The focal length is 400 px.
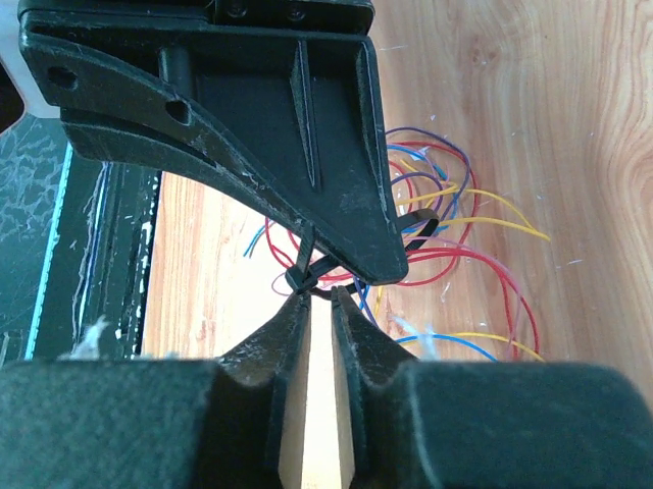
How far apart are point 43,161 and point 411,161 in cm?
39.7

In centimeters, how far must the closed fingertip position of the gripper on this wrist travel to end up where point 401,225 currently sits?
4.4

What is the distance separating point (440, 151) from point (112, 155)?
0.671 ft

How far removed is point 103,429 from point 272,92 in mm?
118

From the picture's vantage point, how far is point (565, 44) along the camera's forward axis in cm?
25.7

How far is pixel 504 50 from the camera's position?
272mm

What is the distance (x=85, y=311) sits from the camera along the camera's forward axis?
35.2 cm

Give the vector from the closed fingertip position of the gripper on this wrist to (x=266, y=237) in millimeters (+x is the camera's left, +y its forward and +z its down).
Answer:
(36, 151, -23)

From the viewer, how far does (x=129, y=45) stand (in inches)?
4.33

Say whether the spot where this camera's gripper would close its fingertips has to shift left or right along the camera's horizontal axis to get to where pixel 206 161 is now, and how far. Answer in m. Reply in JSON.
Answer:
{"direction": "left", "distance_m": 0.031}

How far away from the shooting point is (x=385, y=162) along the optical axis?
13.0 cm

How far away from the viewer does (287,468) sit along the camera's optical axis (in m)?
0.078

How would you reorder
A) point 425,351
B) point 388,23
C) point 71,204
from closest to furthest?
point 425,351 → point 388,23 → point 71,204

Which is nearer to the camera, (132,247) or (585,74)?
(585,74)

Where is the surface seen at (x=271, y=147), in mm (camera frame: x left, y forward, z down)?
(16, 123, -29)

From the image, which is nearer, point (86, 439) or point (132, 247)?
point (86, 439)

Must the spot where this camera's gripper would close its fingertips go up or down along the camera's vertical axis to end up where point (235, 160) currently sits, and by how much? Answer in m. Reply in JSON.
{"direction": "up", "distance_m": 0.044}

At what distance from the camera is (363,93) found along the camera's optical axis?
0.133m

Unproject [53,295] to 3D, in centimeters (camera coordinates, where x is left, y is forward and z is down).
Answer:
(25.4, 37.0, 5.1)

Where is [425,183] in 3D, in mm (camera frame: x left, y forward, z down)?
(-69, 268, -39)

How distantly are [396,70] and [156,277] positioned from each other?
25.3 cm

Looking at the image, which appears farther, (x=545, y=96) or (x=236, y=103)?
(x=545, y=96)

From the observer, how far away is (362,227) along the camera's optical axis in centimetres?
12.2

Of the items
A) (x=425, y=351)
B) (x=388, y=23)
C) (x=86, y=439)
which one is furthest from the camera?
(x=388, y=23)

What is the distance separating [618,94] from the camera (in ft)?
0.783

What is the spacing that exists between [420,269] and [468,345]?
0.177 ft

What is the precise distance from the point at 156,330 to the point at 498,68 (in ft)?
1.051
